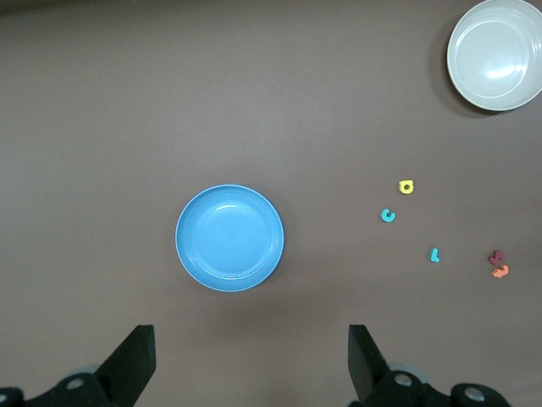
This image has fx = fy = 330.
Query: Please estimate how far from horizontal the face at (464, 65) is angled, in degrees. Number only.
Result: 3
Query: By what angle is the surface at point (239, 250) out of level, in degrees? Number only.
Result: 4
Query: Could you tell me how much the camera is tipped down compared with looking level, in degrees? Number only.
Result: 86
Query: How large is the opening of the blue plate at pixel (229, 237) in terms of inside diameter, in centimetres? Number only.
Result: 18.5
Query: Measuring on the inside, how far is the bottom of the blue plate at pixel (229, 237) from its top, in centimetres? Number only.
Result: 1.7
